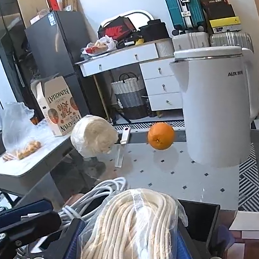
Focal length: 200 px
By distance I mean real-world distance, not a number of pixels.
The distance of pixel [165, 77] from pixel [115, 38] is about seventy-one centimetres.
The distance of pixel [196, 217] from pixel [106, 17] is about two hundred thirty-nine centimetres.
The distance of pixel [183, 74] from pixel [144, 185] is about twenty-two centimetres.
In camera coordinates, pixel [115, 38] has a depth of one hundred ninety-four centimetres.
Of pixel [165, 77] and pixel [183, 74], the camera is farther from pixel [165, 77].
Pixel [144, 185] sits thirty-six centimetres from the camera.
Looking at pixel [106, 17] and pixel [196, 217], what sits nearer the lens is pixel [196, 217].
